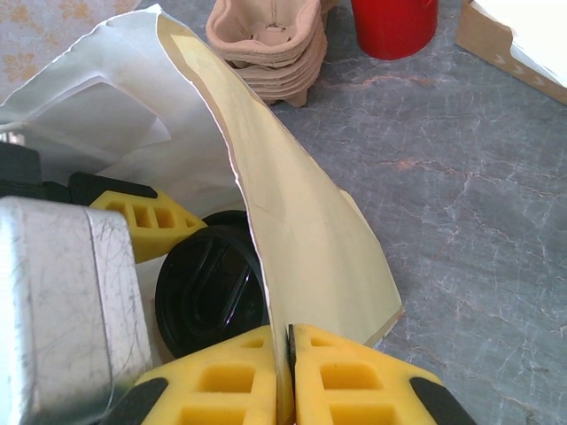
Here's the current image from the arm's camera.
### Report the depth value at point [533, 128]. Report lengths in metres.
About 0.328 m from the camera.

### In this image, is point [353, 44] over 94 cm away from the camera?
no

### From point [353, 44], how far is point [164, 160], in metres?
Roughly 0.342 m in a straight line.

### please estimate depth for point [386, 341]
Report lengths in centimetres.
Its depth is about 31.4 cm.

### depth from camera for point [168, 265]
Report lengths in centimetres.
Approximately 17.0 cm.

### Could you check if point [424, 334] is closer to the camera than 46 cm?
yes

